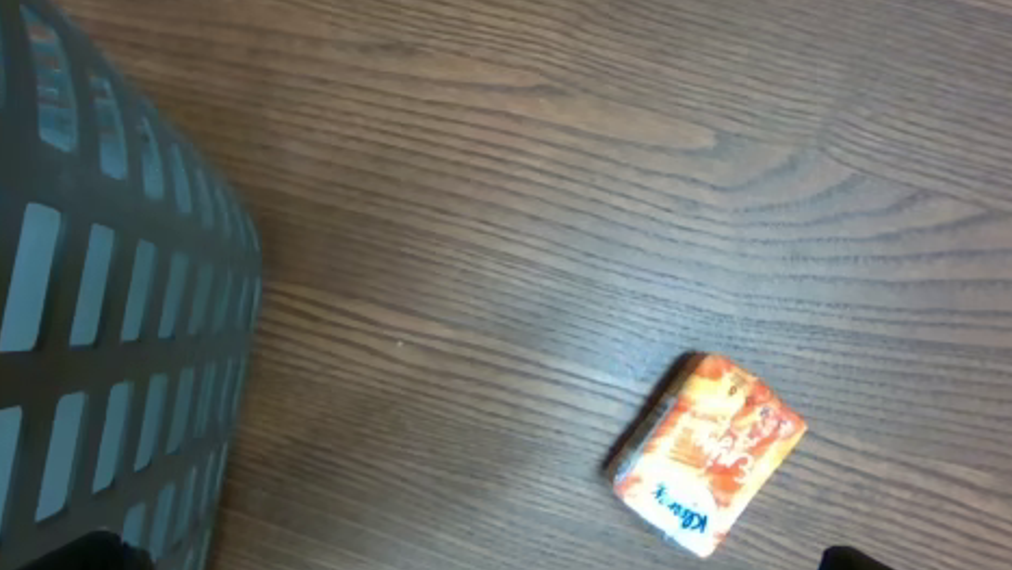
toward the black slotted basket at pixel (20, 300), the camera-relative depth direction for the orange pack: closer
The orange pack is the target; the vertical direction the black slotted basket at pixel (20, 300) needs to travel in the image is down.
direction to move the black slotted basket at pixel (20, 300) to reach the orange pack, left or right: right
